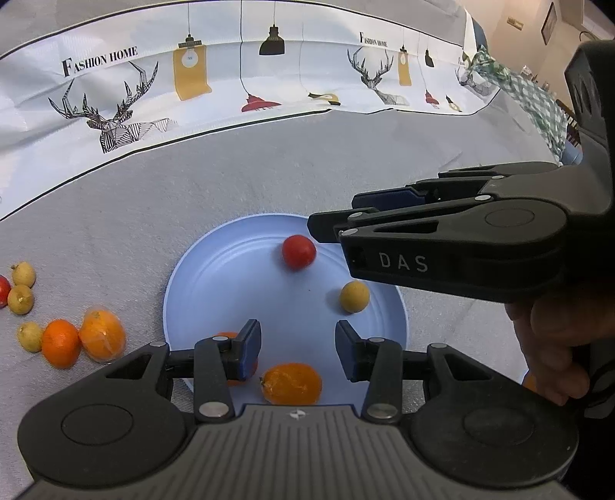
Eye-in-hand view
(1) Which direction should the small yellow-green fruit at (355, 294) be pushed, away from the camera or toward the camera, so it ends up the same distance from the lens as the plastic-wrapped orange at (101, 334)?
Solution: toward the camera
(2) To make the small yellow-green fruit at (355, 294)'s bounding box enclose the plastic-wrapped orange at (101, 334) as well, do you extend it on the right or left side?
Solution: left
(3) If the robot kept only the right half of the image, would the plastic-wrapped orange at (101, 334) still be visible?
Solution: no
